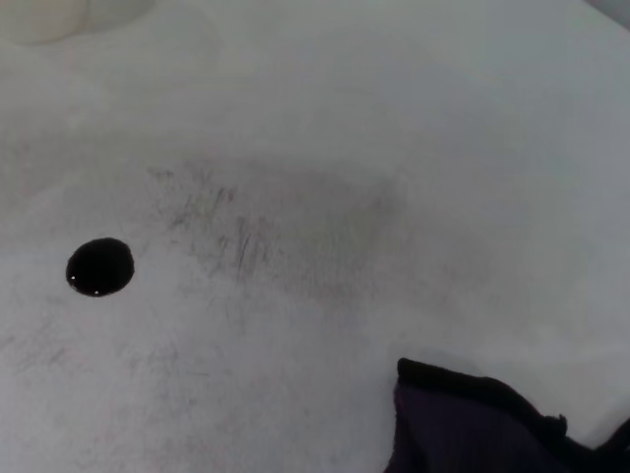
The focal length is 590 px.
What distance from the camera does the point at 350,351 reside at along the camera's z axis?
25.9cm

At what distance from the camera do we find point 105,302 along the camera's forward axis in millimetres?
259

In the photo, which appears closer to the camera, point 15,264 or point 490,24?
point 15,264

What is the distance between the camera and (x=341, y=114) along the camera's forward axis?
32.0 cm

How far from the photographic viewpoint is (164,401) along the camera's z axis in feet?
0.791

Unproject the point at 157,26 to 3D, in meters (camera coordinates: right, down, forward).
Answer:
(-0.093, -0.120, 0.341)

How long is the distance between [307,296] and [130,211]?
0.305 ft

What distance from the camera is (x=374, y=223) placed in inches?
11.50

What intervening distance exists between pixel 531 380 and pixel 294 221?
12.8 centimetres

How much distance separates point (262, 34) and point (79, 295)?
17.9cm

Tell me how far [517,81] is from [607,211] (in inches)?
3.68

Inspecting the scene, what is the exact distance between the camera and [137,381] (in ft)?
0.801

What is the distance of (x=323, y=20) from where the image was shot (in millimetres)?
353

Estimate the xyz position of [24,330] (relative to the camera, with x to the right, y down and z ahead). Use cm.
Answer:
(-12.4, 3.9, 25.0)

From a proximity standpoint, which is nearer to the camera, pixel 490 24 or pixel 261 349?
pixel 261 349

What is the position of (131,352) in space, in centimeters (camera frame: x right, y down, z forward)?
(-7.9, 4.8, 25.0)

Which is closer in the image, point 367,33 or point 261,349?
point 261,349

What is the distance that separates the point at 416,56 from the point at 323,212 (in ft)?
0.397

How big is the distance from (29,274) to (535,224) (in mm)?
239

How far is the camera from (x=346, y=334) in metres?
0.262

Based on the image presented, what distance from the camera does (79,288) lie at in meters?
0.262
